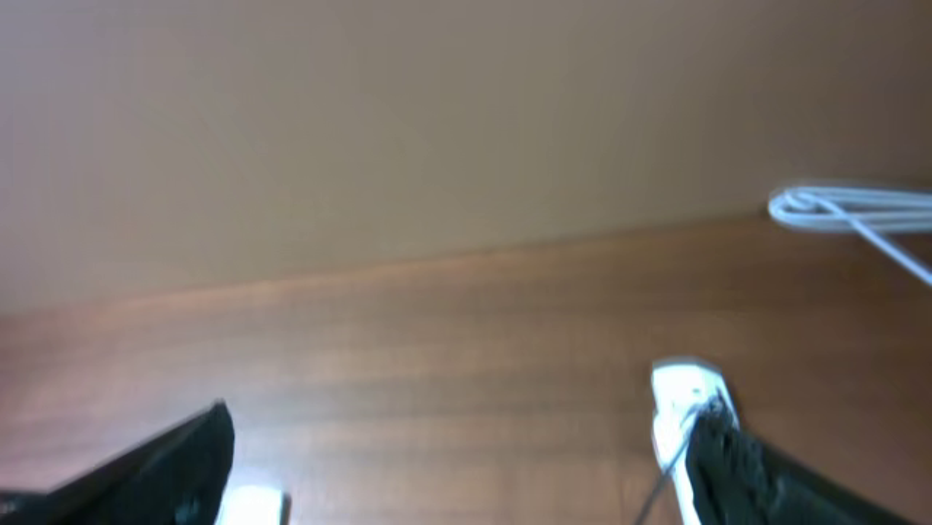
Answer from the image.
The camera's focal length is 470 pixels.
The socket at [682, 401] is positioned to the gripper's right.
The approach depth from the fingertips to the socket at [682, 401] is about 28.2 centimetres.
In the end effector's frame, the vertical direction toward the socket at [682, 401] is down.
